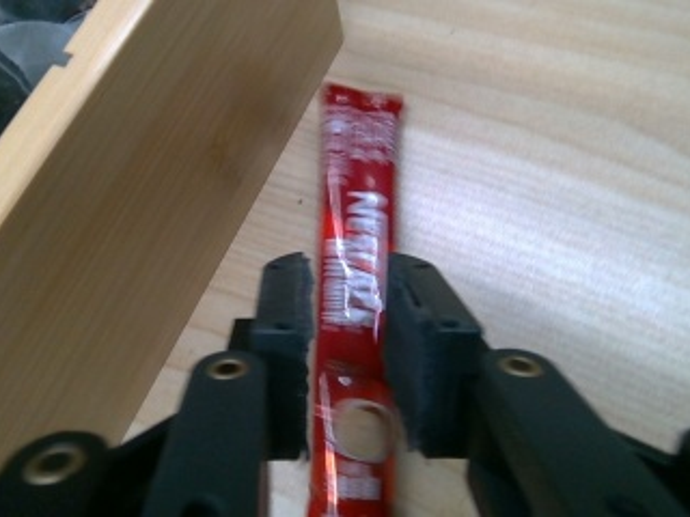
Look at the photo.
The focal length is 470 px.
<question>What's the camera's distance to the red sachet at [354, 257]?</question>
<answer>10.8 centimeters.</answer>
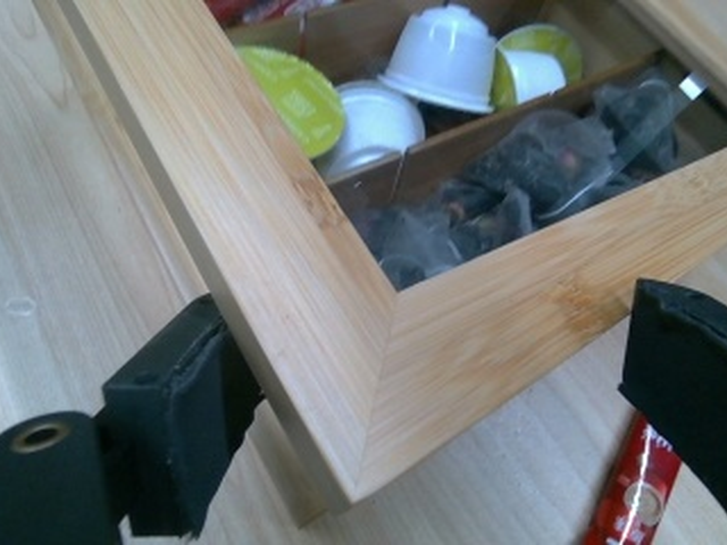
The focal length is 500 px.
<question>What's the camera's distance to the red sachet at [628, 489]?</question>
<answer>18.1 centimeters.</answer>
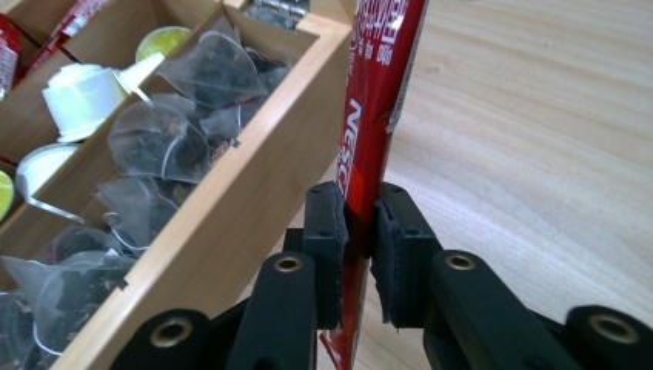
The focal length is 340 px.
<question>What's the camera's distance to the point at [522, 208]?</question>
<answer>18.5 centimeters.</answer>
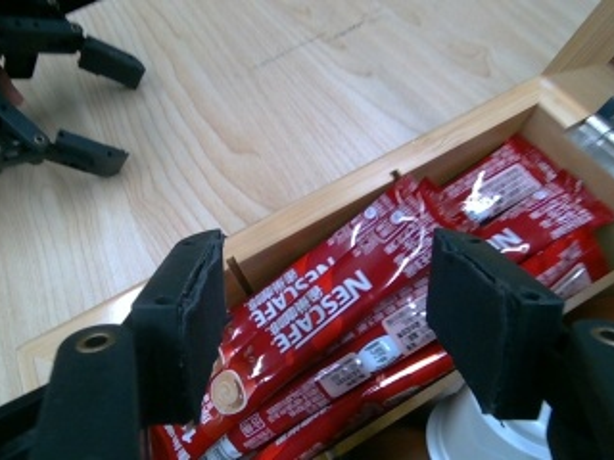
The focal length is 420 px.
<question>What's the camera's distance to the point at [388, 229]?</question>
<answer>14.0 centimeters.</answer>
